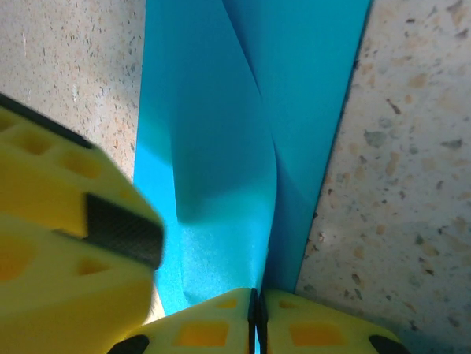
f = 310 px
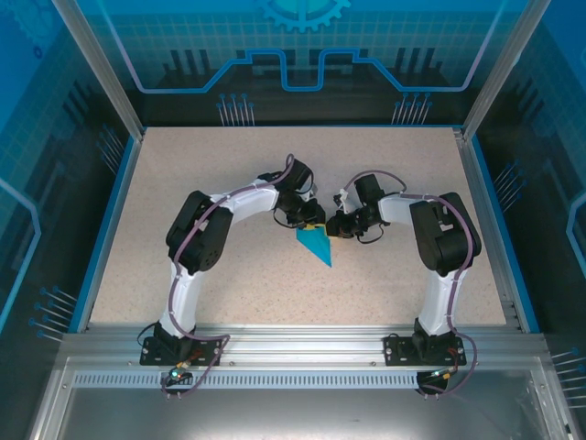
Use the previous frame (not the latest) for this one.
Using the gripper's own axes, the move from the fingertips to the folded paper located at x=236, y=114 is 1 centimetre to the left, 5 centimetres up and 2 centimetres forward.
